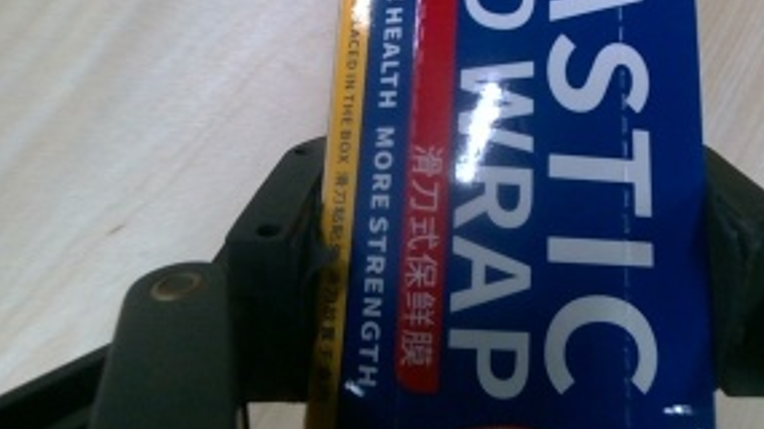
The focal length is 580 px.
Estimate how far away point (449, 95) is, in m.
0.09
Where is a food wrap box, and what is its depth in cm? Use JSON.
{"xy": [513, 344], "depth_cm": 7.7}
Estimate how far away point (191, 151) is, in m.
0.14
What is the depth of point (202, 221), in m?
0.14
